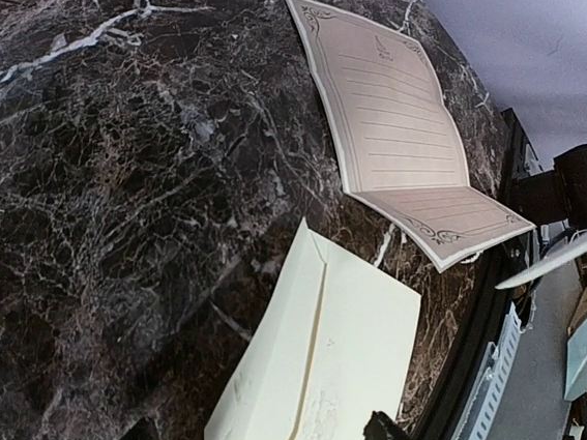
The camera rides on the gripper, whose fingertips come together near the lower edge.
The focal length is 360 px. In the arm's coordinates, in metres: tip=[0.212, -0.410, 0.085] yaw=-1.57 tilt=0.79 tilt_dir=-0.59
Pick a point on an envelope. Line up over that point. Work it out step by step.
Envelope: at (324, 362)
Where the gripper would land: (186, 392)
Gap right in the picture ≈ 0.079 m
Gap up in the picture ≈ 0.008 m
Picture right, in the arm's axes = (cos(yaw), sin(yaw)) = (cos(-1.57), sin(-1.57)) = (0.001, -1.000)
Picture up, in the arm's axes = (-sin(yaw), cos(yaw)) = (1.000, 0.001)
Move = gap right × picture right + gap up × picture up = 0.079 × (0.001, -1.000) + 0.008 × (1.000, 0.001) = (0.008, -0.079) m
New position = tip + move = (0.212, -0.410) + (0.008, -0.079) = (0.220, -0.489) m
Distance to move = √(0.008² + (-0.079)²) = 0.079 m
Lined up to begin with (within 0.02 m)? 0.079 ≥ 0.02, so no
